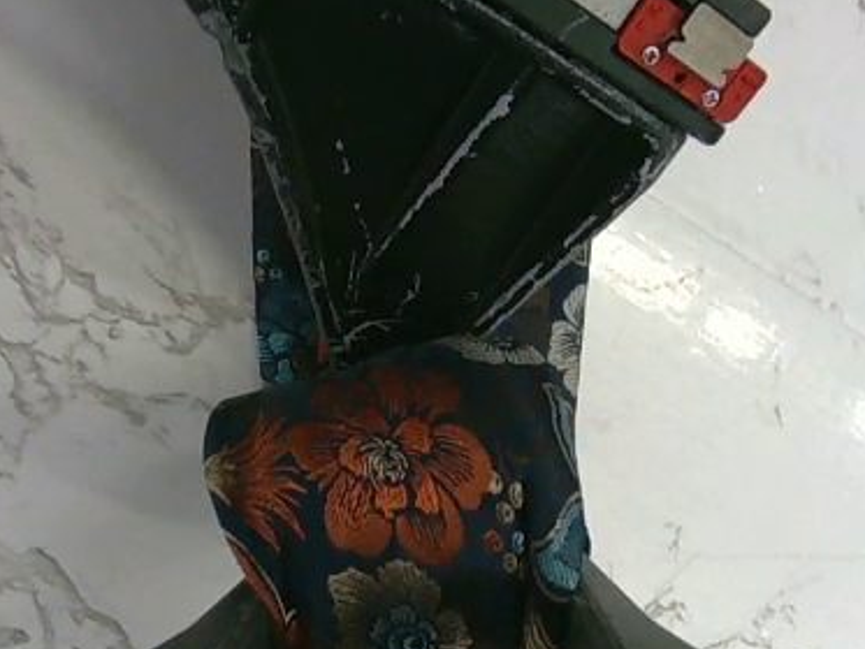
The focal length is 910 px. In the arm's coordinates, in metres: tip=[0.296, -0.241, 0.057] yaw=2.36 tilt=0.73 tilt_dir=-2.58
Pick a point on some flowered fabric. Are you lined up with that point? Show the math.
Flowered fabric: at (400, 490)
Going straight down, the gripper lands at: (425, 571)
Gap right in the picture ≈ -0.008 m
Gap up in the picture ≈ 0.018 m
Picture right, in the arm's axes = (cos(yaw), sin(yaw)) = (cos(2.36), sin(2.36)) = (-0.710, 0.704)
Picture up, in the arm's axes = (-sin(yaw), cos(yaw)) = (-0.704, -0.710)
Move = gap right × picture right + gap up × picture up = -0.008 × (-0.710, 0.704) + 0.018 × (-0.704, -0.710) = (-0.007, -0.018) m
New position = tip + move = (0.296, -0.241) + (-0.007, -0.018) = (0.289, -0.259) m
Length of the move = √((-0.007)² + (-0.018)²) = 0.019 m
Lined up (within 0.02 m)? 0.019 < 0.02, so yes
